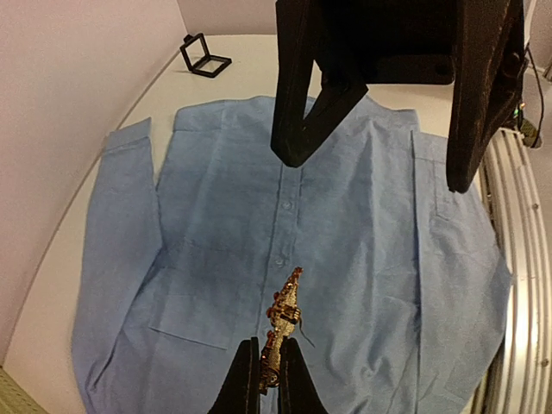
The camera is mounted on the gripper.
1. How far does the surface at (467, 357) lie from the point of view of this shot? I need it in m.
0.263m from the camera.
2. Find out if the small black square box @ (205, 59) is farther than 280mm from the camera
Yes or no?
Yes.
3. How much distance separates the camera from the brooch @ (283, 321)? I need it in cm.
Close to 9.4cm.
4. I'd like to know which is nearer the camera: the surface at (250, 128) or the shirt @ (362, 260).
Closer: the shirt @ (362, 260)
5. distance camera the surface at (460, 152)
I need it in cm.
Around 6.9cm.
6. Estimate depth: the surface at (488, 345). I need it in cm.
26.2cm, roughly.
